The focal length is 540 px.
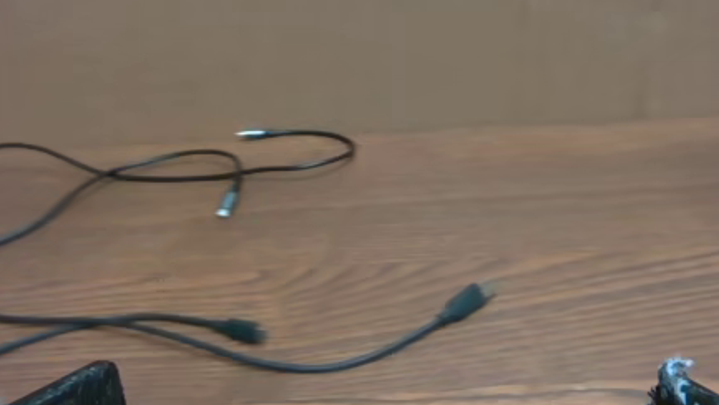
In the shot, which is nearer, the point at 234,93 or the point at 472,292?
the point at 472,292

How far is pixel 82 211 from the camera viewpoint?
504 millimetres

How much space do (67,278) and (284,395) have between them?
21.6cm

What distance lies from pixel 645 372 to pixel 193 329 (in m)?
0.278

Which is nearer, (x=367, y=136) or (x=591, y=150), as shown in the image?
(x=591, y=150)

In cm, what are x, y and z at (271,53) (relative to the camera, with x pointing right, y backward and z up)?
(-9.4, -58.7, 16.0)

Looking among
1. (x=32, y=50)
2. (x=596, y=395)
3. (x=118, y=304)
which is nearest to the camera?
(x=596, y=395)

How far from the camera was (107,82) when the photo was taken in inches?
23.91

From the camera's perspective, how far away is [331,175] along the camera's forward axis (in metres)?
0.532

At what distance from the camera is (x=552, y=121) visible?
61.2 centimetres

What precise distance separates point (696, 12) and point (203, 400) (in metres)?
0.599

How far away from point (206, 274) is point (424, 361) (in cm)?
18.0

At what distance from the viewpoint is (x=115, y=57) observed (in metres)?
0.594

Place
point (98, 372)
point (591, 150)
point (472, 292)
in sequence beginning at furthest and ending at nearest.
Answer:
1. point (591, 150)
2. point (472, 292)
3. point (98, 372)

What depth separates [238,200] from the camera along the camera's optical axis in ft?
1.647

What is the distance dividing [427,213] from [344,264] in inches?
3.72

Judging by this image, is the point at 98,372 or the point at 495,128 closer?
the point at 98,372

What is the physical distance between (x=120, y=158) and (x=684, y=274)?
0.549 m

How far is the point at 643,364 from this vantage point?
30.0 centimetres

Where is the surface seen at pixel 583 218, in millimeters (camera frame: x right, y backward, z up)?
(186, -436, -13)

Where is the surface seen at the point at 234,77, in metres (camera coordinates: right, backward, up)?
(-0.135, -0.601, 0.137)

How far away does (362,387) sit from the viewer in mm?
305

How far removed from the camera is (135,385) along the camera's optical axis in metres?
0.320
